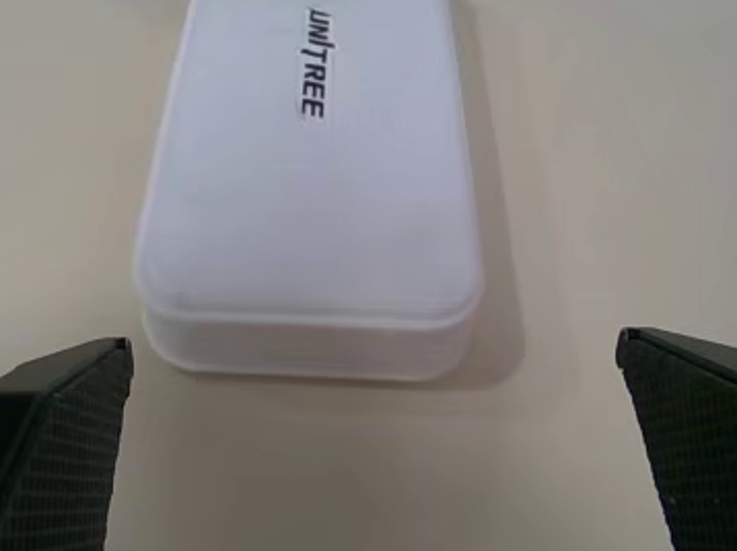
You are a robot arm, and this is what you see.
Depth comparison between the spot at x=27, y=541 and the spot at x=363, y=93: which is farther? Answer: spot at x=363, y=93
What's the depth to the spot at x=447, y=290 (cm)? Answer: 16.2
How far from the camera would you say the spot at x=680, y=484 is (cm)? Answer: 9.0
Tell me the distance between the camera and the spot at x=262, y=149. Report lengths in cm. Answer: 18.1
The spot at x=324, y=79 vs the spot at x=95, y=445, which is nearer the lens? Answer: spot at x=95, y=445
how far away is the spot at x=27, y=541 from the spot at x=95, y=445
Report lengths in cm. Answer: 2.0
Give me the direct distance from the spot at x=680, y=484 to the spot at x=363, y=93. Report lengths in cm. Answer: 13.1
